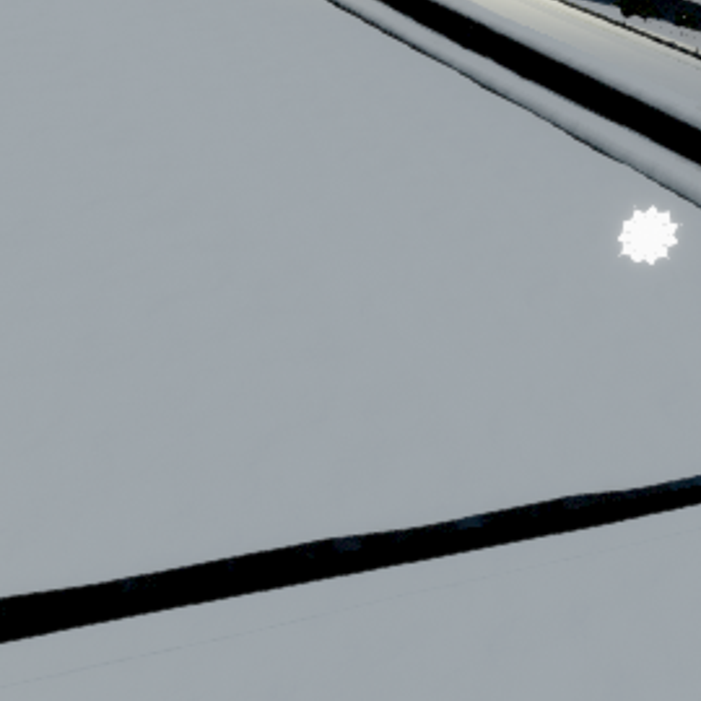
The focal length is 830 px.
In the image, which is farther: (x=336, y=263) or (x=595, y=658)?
(x=336, y=263)

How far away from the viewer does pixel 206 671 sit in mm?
1204

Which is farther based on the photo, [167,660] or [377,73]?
[377,73]

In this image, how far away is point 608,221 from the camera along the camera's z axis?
3881 millimetres

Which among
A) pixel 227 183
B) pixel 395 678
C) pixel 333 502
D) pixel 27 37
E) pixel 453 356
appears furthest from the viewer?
pixel 27 37

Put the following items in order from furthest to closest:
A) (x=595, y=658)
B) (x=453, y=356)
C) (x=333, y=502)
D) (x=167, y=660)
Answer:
1. (x=453, y=356)
2. (x=333, y=502)
3. (x=595, y=658)
4. (x=167, y=660)

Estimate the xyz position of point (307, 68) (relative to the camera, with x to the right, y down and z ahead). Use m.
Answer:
(-0.26, -1.52, 5.06)

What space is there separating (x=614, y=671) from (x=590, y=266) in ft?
7.00

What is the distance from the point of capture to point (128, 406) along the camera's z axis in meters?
1.76

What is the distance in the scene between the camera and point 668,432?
7.46 ft

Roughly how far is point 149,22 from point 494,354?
3588mm

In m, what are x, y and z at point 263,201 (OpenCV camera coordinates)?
(-0.31, -0.49, 3.03)

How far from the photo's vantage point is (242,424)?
1819 millimetres

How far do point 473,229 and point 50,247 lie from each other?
1.65 m

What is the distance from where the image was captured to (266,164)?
3.43 m

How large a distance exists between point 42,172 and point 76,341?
107cm

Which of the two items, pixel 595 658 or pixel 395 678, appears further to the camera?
pixel 595 658

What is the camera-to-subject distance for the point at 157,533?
144cm

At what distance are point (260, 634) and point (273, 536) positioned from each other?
237 millimetres

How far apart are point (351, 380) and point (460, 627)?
2.66 ft

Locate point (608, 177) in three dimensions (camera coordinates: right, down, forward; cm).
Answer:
(130, -82, 456)

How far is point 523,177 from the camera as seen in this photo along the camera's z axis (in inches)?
165

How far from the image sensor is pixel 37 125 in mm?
3132
